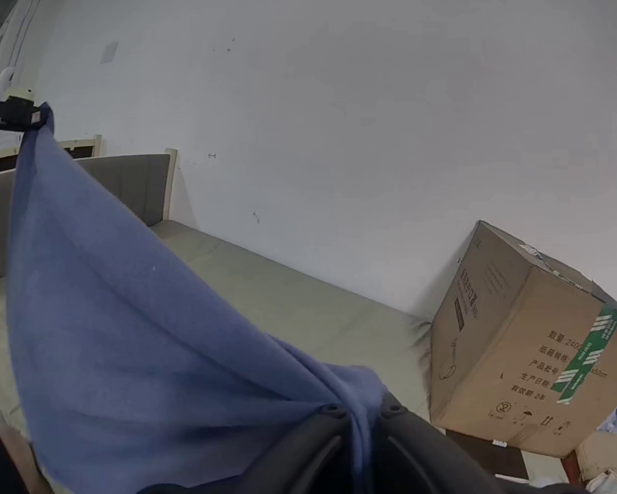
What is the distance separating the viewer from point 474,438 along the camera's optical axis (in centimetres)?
55.2

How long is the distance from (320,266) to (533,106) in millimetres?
1149

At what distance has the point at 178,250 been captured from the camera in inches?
46.35

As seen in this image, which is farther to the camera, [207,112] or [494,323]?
[207,112]

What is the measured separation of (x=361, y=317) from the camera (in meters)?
1.047

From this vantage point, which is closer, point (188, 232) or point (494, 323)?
point (494, 323)

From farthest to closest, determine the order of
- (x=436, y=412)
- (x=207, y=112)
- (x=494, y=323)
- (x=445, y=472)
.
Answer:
(x=207, y=112), (x=436, y=412), (x=494, y=323), (x=445, y=472)

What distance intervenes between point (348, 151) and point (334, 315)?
653mm

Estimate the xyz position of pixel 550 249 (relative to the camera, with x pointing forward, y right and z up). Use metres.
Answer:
(0.872, 0.993, 0.015)

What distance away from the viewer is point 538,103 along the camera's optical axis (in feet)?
2.517

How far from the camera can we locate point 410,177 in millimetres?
1042

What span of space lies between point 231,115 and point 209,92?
20.7 centimetres

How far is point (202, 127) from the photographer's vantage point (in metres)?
1.328

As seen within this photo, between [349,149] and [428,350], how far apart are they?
84.9 centimetres

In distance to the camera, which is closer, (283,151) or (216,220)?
(283,151)

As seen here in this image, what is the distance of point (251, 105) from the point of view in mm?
1211

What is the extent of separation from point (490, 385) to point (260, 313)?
720 millimetres

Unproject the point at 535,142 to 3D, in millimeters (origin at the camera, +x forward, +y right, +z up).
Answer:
(813, 857, 445)

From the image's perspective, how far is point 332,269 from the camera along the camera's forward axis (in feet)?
4.105

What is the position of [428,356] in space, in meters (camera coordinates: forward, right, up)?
(0.890, 0.423, -0.392)

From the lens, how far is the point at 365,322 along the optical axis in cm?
101.3

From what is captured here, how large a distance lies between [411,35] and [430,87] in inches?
10.01

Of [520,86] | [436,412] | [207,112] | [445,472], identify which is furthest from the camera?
[207,112]
